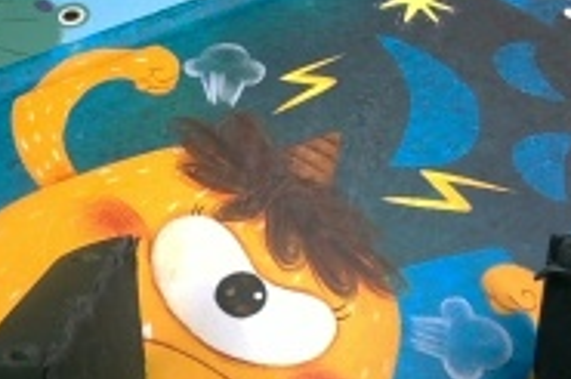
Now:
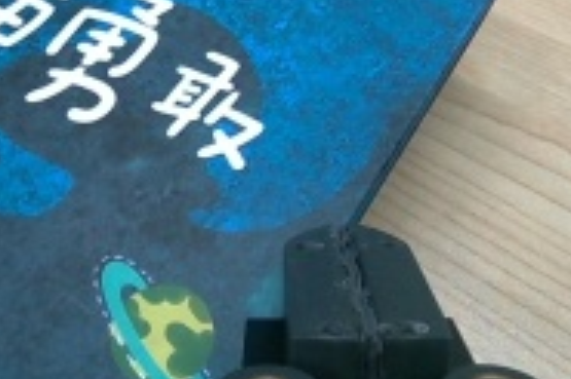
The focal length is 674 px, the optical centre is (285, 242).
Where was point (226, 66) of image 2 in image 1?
out of view
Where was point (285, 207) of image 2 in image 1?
out of view
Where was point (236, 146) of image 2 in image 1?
out of view
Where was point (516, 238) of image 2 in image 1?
out of view
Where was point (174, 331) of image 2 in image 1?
out of view
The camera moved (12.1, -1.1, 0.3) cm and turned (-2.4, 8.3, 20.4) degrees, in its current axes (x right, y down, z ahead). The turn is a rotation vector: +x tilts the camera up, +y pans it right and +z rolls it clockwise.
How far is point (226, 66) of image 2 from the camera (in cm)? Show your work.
Match in image 1: out of view, so can't triangulate
Estimated depth ≈ 13.9 cm
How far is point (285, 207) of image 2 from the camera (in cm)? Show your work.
Match in image 1: out of view, so can't triangulate
Estimated depth ≈ 11.4 cm
